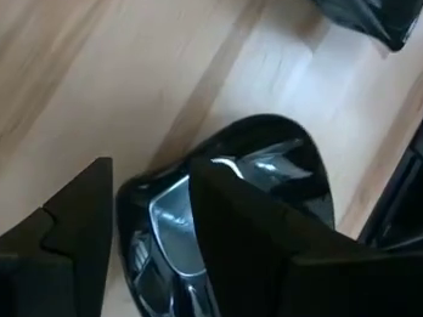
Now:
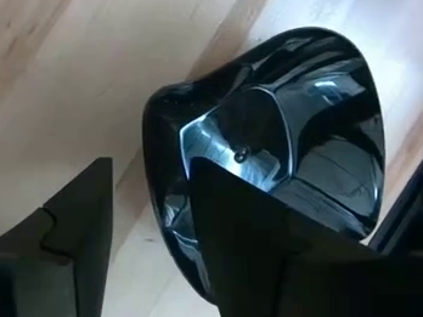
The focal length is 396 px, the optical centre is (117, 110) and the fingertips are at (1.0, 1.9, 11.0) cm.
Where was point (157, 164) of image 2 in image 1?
[130, 235]
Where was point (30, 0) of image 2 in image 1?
[15, 99]
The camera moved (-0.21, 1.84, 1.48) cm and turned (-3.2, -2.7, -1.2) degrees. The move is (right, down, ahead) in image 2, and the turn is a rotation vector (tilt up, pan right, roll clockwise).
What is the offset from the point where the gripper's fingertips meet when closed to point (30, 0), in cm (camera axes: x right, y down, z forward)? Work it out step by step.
Match in image 1: (15, 99)
Lens distortion: small
With the camera's turn undone = (15, 99) rotated by (3.2, 2.7, 1.2) degrees = (35, 75)
Disparity in y = 75 - 0 = 75 px
Pixels from centre = 75 - 110 = -35 px
Depth = (focal length · move down - pixels from centre · move ahead) / disparity = (396 · 1.84 - (-35) · 1.48) / 75 = (728.64 - (-51.8)) / 75 = 780.44 / 75 = 10.4 cm
Right of the camera = (x - centre x) · depth / focal length = (30 - 117) · 10.4 / 396 = -2.3 cm
Down from the camera = (y - centre y) · depth / focal length = (0 - 110) · 10.4 / 396 = -2.9 cm
Offset = (right, down, depth) - fingertips = (-2.3, -2.9, 10.4) - (1.0, 1.9, 11.0) = (-3.3, -4.8, -0.6) cm
If I closed now, would that point be between the fingertips? no
